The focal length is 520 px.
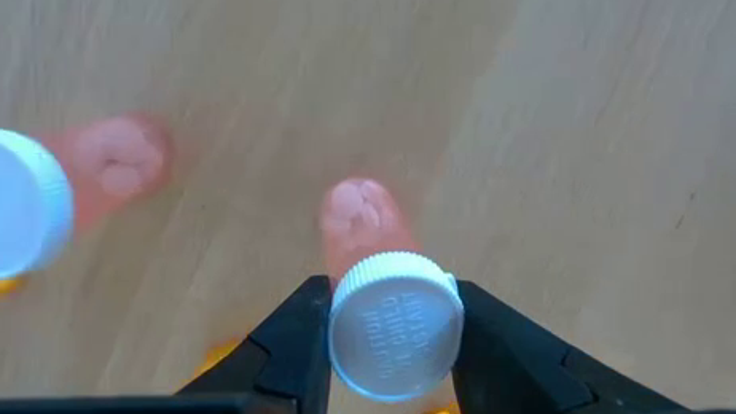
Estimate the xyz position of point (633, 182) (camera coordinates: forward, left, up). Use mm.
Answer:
(152, -77, 7)

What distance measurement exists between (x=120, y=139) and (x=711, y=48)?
160 mm

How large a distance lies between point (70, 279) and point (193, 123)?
0.066m

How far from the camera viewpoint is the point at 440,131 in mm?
148

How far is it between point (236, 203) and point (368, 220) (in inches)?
1.58

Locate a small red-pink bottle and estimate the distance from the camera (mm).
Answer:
[371,266], 93 mm

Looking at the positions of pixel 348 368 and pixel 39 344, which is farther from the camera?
pixel 39 344

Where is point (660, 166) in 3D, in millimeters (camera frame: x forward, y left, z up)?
(151, -84, 12)

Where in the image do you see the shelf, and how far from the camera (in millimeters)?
(604,101), 146 millimeters

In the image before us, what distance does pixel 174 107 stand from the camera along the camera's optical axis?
5.71 inches

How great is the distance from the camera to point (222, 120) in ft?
0.480

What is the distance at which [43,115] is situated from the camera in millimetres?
145

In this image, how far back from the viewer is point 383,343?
0.091 metres

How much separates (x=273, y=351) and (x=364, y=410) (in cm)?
11.3

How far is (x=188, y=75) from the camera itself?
0.143 m

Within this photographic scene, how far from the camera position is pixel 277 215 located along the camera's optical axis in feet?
0.506

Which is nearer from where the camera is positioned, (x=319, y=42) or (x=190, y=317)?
(x=319, y=42)

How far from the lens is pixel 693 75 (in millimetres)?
144

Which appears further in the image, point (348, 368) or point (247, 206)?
point (247, 206)
